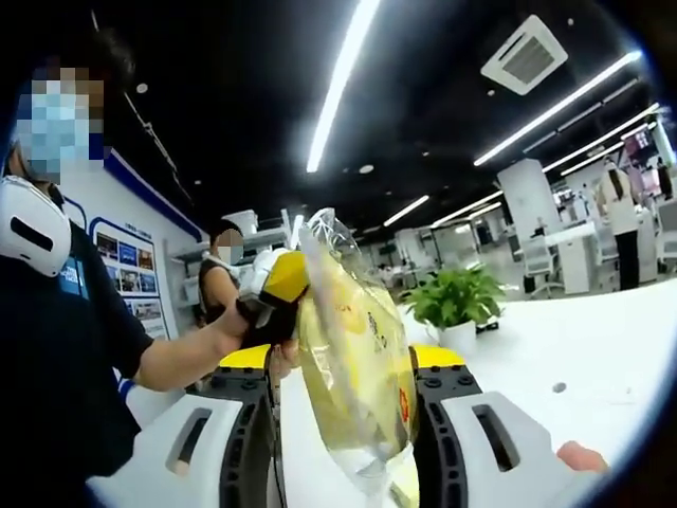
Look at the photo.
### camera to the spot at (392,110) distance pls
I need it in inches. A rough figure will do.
That's 91 inches.

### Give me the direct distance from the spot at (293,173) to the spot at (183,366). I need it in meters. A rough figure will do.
Close to 3.23 meters.

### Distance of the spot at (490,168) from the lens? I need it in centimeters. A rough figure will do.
Estimated at 404 centimeters.

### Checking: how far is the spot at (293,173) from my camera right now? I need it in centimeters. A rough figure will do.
That's 313 centimeters.

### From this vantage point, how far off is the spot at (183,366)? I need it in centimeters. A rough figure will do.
The spot at (183,366) sits about 21 centimeters away.

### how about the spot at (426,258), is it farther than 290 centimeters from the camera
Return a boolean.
true

